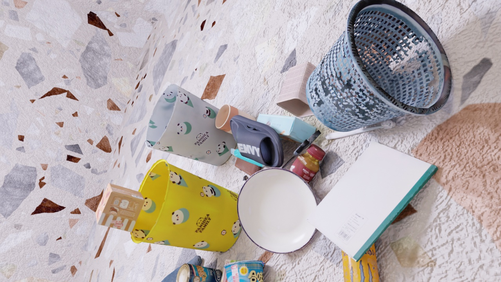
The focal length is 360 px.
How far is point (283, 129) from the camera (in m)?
0.916
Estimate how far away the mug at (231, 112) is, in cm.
115.2
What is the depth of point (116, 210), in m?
0.928
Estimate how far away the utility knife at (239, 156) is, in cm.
103.4
